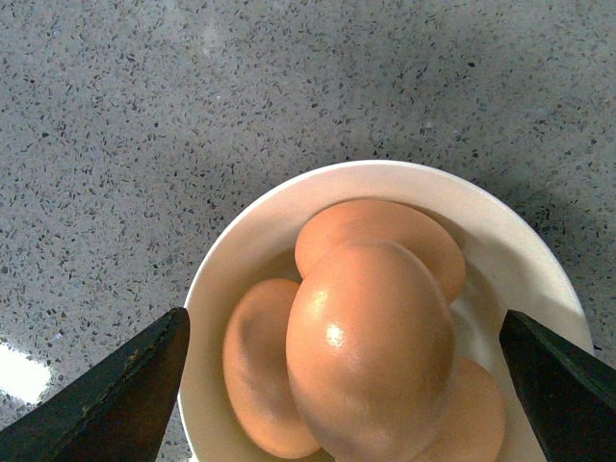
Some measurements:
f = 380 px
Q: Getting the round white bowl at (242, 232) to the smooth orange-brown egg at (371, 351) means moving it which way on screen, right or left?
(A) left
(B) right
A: B
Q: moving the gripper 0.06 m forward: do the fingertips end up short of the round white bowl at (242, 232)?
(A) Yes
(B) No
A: B
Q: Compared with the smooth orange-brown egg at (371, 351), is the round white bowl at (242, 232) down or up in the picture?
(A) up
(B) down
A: A
